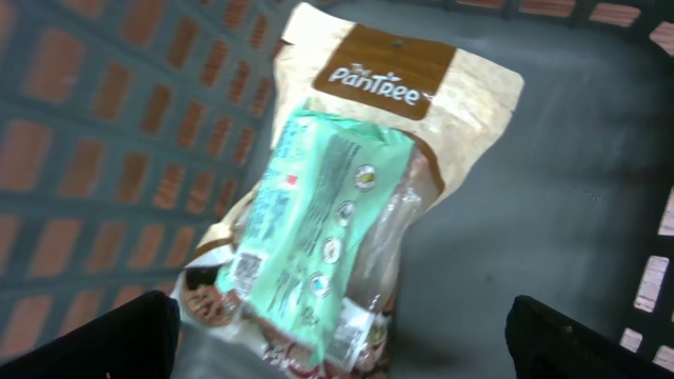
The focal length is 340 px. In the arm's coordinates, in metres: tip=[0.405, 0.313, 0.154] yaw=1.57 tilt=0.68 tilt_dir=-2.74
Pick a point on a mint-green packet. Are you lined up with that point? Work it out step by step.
Mint-green packet: pixel (315, 237)
Where the gripper would land if lowered vertically: (389, 279)
Gap right in the image ~ -0.033 m
Gap up in the image ~ 0.022 m
Image right, in the arm's axes = (cos(yaw), sin(yaw)) = (cos(1.57), sin(1.57)) = (0.001, 1.000)
Image up, in the arm's axes = (-sin(yaw), cos(yaw)) = (-1.000, 0.001)
Move = gap right * image right + gap up * image up = -0.033 * (0.001, 1.000) + 0.022 * (-1.000, 0.001) = (-0.022, -0.033) m
Target = tip + move = (0.405, 0.313) + (-0.022, -0.033) = (0.383, 0.280) m
Length of the move = sqrt((-0.022)**2 + (-0.033)**2) = 0.040 m
Lined up (within 0.02 m)? 0.040 >= 0.02, so no
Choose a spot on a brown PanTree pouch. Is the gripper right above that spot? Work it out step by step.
Brown PanTree pouch: pixel (405, 78)
Where the gripper would land if lowered vertically: (389, 279)
Gap right in the image ~ 0.012 m
Gap up in the image ~ 0.113 m
Image right, in the arm's axes = (cos(yaw), sin(yaw)) = (cos(1.57), sin(1.57)) = (0.001, 1.000)
Image up, in the arm's axes = (-sin(yaw), cos(yaw)) = (-1.000, 0.001)
Move = gap right * image right + gap up * image up = 0.012 * (0.001, 1.000) + 0.113 * (-1.000, 0.001) = (-0.113, 0.012) m
Target = tip + move = (0.405, 0.313) + (-0.113, 0.012) = (0.292, 0.325) m
Length of the move = sqrt((-0.113)**2 + 0.012**2) = 0.114 m
Lined up (within 0.02 m)? 0.114 >= 0.02, so no
